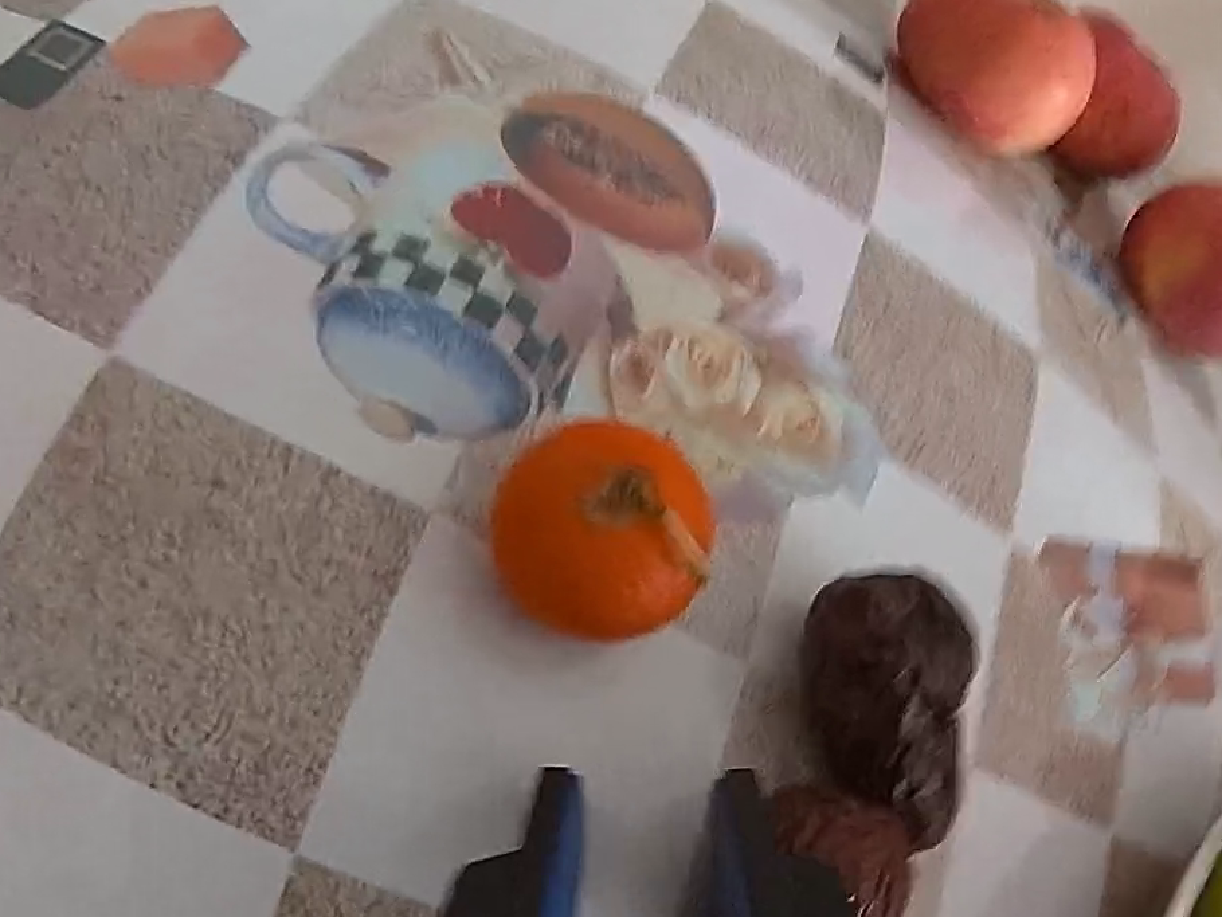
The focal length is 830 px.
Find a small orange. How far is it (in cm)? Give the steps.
Position in the image: (598, 517)
Opposite edges: (492, 529), (713, 529)
Size in pixels = 713 - 492 = 221 px
Actual size ≈ 3.5 cm
Depth = focal length × actual size / size in pixels = 830 × 3.5 / 221 = 13.1 cm
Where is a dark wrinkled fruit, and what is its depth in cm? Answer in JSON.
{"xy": [889, 650], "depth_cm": 13.7}
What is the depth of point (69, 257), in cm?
11.8
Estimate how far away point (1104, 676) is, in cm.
20.8
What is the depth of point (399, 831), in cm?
12.3
